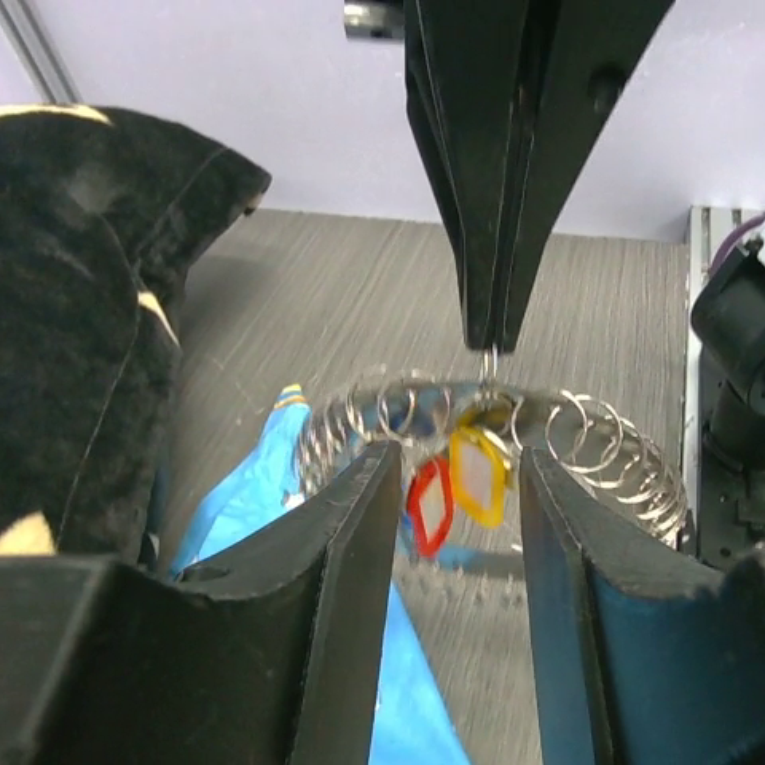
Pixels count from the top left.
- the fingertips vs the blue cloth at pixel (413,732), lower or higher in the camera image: higher
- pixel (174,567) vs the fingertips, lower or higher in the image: lower
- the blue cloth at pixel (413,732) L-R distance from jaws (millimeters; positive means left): +24
